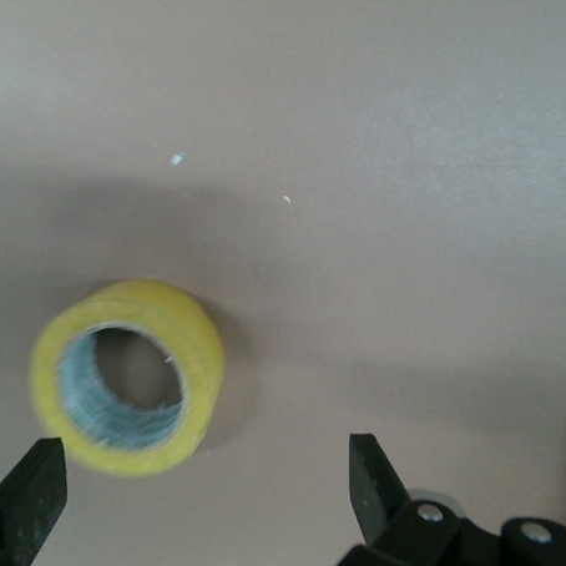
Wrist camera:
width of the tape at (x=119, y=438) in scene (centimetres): 11
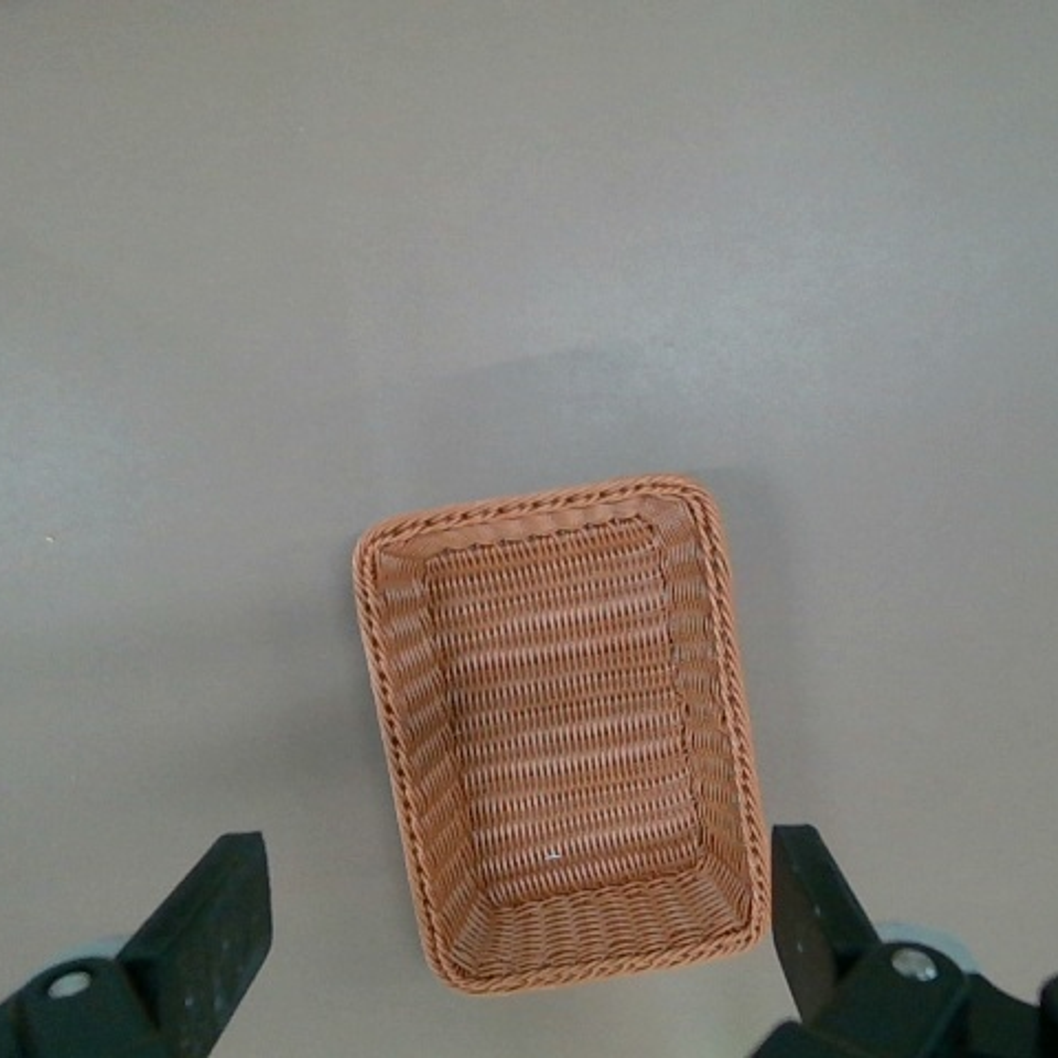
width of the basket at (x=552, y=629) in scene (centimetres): 24
